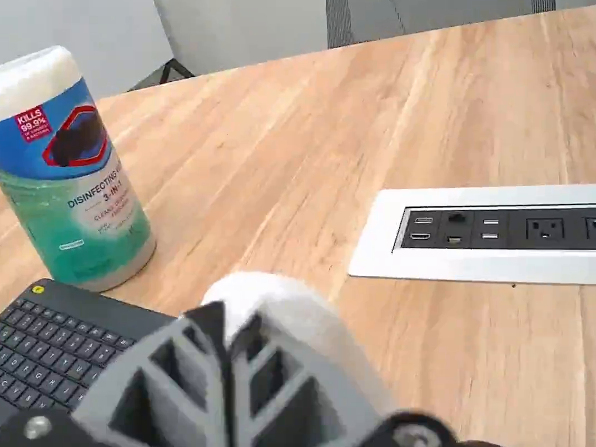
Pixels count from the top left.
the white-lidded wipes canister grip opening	101 mm
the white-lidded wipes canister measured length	217 mm
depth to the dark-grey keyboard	424 mm
